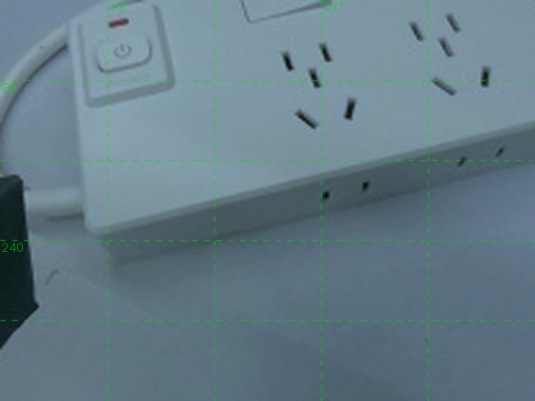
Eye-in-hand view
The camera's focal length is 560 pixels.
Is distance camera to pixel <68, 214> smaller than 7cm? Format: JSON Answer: {"value": false}
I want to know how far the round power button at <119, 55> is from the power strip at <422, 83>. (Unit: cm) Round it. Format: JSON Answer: {"value_cm": 10}
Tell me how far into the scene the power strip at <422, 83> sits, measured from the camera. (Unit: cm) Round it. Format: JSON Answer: {"value_cm": 17}
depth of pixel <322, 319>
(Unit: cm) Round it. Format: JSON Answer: {"value_cm": 17}
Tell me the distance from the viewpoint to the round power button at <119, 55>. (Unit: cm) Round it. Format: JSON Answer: {"value_cm": 18}
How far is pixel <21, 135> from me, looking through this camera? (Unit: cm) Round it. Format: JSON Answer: {"value_cm": 20}
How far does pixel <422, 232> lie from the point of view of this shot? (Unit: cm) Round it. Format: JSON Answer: {"value_cm": 18}
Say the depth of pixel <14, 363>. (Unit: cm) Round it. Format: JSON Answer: {"value_cm": 16}
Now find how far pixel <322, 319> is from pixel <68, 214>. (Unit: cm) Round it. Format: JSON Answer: {"value_cm": 9}
